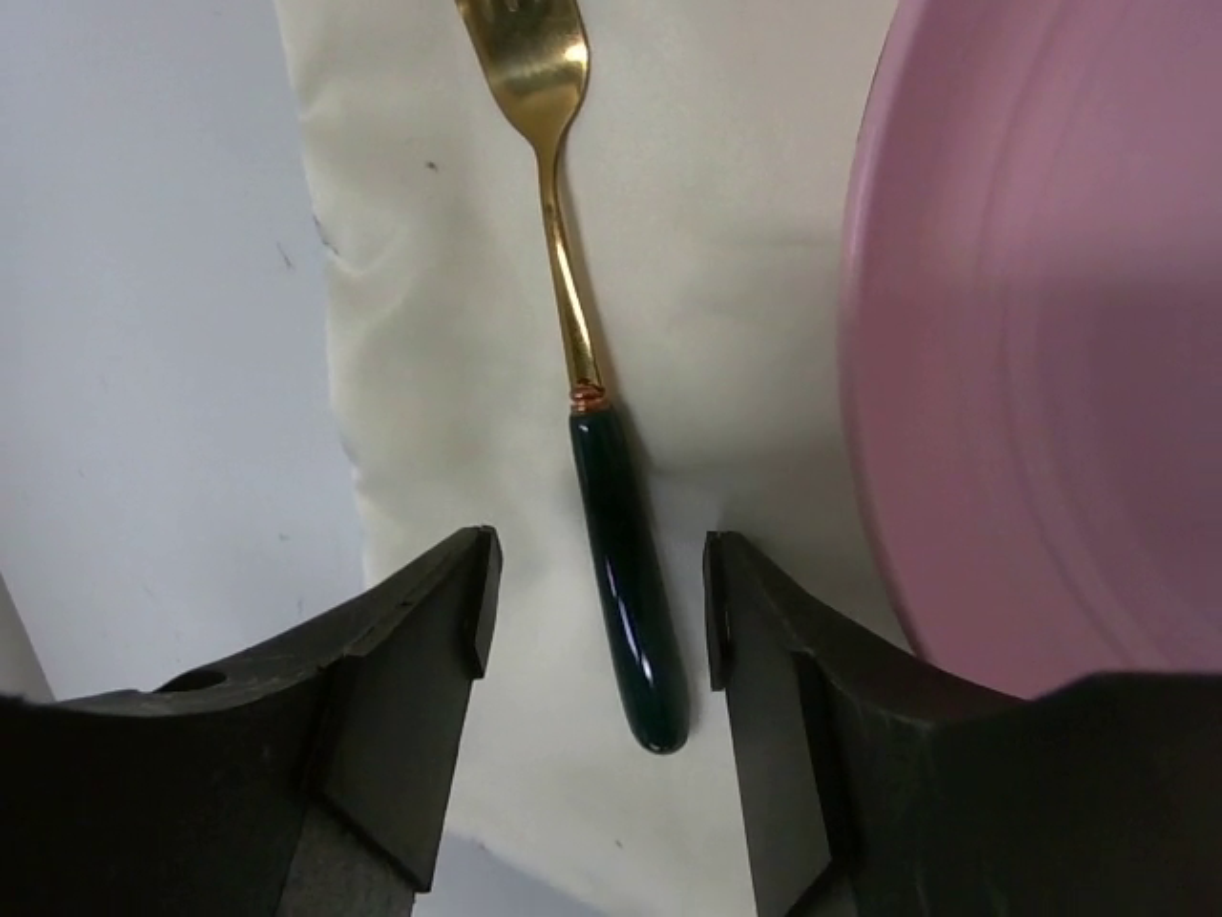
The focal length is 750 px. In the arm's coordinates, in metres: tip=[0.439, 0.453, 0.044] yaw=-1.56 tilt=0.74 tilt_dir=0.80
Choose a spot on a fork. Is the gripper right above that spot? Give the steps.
Fork: pixel (615, 545)
Where the gripper would land: (617, 536)
Offset right in the image ≈ 0.000 m
Offset up in the image ≈ -0.002 m
Image right, in the arm's axes = (cos(yaw), sin(yaw)) = (cos(-1.56), sin(-1.56)) = (0.011, -1.000)
Image up, in the arm's axes = (-sin(yaw), cos(yaw)) = (1.000, 0.011)
Move = offset right · image right + offset up · image up = 0.000 · (0.011, -1.000) + (-0.002) · (1.000, 0.011) = (-0.002, 0.000) m
New position = tip + move = (0.439, 0.453) + (-0.002, 0.000) = (0.437, 0.453) m
Length of the move = √((-0.002)² + 0.000²) = 0.002 m
Lined up (within 0.02 m)? 0.002 < 0.02, so yes
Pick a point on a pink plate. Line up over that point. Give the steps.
Pink plate: pixel (1041, 325)
Where the gripper would land: (617, 536)
Offset right in the image ≈ 0.069 m
Offset up in the image ≈ 0.050 m
Image right, in the arm's axes = (cos(yaw), sin(yaw)) = (cos(-1.56), sin(-1.56)) = (0.011, -1.000)
Image up, in the arm's axes = (-sin(yaw), cos(yaw)) = (1.000, 0.011)
Move = offset right · image right + offset up · image up = 0.069 · (0.011, -1.000) + 0.050 · (1.000, 0.011) = (0.051, -0.068) m
New position = tip + move = (0.439, 0.453) + (0.051, -0.068) = (0.490, 0.385) m
Length of the move = √(0.051² + (-0.068)²) = 0.085 m
Lined up before the move (within 0.02 m)? 0.085 ≥ 0.02, so no
